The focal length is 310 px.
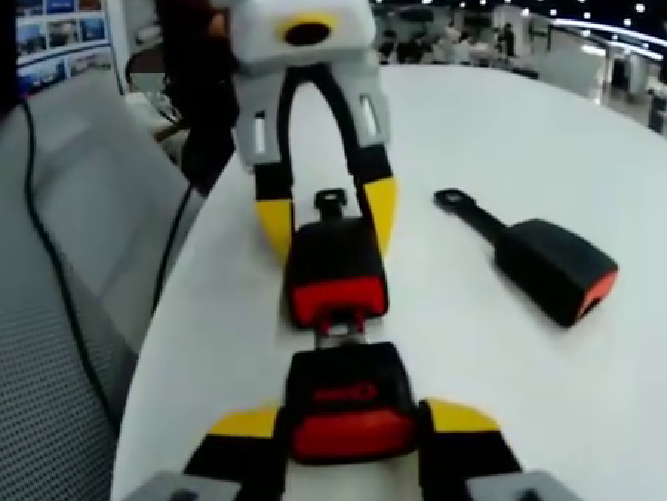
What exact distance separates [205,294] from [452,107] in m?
0.55

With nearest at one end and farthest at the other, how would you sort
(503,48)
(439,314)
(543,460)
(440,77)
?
(543,460)
(439,314)
(440,77)
(503,48)

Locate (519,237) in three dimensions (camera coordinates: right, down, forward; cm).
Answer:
(11.2, -0.9, 16.6)

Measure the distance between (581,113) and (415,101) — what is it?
19.37 inches

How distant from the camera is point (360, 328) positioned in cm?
14.5

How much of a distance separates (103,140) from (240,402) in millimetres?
237

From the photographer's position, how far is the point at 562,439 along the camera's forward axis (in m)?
0.09

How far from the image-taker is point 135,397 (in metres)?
0.13

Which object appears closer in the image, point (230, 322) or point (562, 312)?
point (562, 312)

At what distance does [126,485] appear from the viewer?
0.299ft

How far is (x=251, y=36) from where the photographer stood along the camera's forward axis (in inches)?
4.78

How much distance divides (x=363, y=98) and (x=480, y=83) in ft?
2.97

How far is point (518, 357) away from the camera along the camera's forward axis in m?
0.13

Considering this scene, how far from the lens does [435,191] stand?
0.25 metres

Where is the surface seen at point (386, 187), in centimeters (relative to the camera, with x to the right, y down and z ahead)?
(3.1, -3.8, 18.3)

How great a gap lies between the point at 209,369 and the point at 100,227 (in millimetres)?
137

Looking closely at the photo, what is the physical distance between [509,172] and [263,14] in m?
0.28

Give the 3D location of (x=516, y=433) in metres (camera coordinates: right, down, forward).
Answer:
(0.078, 0.077, 0.100)

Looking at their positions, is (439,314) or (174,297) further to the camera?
(174,297)

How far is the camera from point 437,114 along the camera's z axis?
1.577ft

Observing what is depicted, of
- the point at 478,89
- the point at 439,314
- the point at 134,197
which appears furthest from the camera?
the point at 478,89

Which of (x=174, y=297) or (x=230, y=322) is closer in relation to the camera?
(x=230, y=322)

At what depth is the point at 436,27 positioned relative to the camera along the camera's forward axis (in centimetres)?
431.3
